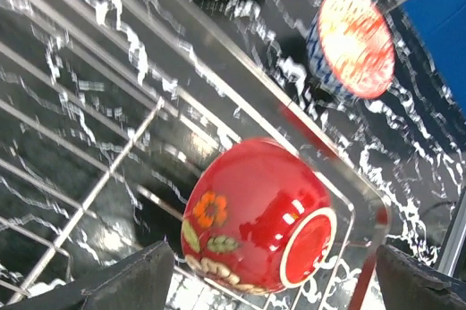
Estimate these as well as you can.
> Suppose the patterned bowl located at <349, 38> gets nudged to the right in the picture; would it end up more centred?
No.
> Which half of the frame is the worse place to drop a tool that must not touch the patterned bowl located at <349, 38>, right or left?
Right.
